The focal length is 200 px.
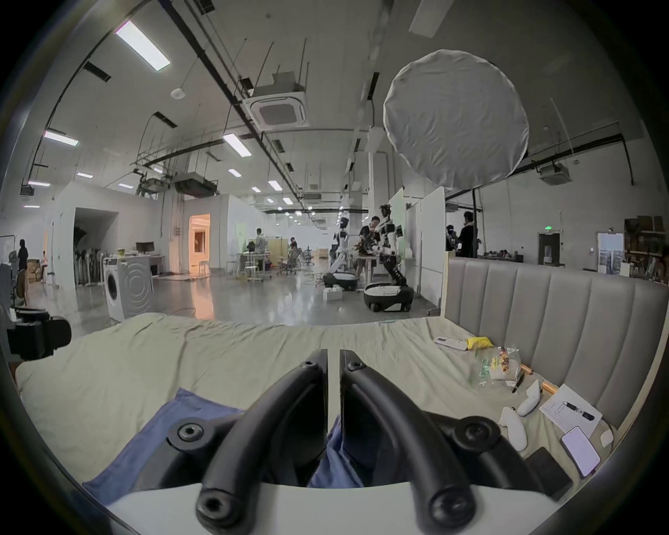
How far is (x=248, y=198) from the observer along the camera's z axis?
7.39 m

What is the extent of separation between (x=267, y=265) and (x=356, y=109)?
5704mm

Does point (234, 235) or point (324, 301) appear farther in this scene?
point (234, 235)

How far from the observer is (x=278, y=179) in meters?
7.12

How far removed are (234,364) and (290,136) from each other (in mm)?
7215

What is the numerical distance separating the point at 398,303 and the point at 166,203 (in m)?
8.18

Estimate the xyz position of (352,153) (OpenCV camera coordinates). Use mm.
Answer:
(594, -3908, 6056)

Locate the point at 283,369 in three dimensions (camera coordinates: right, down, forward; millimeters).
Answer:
(-170, 337, 586)

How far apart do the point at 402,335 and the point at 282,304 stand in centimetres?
272.3

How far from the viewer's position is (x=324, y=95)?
3.89 m

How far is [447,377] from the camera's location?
489mm

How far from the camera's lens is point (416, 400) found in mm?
422

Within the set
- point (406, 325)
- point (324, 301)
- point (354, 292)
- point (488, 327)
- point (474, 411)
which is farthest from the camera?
point (354, 292)

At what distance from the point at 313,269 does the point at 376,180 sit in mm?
3582

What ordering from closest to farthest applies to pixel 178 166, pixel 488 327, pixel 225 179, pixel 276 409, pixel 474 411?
pixel 276 409 < pixel 474 411 < pixel 488 327 < pixel 178 166 < pixel 225 179

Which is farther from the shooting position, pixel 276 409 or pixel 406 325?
pixel 406 325

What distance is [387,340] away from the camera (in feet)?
2.64

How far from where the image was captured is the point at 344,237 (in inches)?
157.87

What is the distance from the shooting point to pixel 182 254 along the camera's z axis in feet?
20.10

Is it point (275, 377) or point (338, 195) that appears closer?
point (275, 377)

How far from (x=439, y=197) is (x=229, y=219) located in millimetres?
6702

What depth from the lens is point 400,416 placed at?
0.05 meters

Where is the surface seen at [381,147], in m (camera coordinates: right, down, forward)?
(1.553, -3.978, 5.660)
